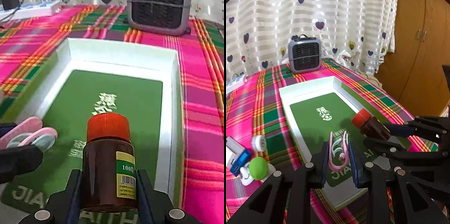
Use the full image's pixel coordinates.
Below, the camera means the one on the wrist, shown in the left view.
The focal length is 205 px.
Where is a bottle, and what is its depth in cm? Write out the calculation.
Pixel: (109, 163)
Endpoints: (82, 163), (135, 162)
Apparent size = sqrt((135 - 82)^2 + (163 - 162)^2) = 53 px
Actual size ≈ 2.9 cm
Distance from the camera = focal length * actual size / apparent size = 205 * 2.9 / 53 = 11.2 cm
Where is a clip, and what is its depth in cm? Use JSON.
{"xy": [31, 134], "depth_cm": 13.0}
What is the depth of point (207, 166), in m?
0.162
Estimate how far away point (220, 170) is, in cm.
15.8
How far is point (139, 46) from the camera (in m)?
0.242
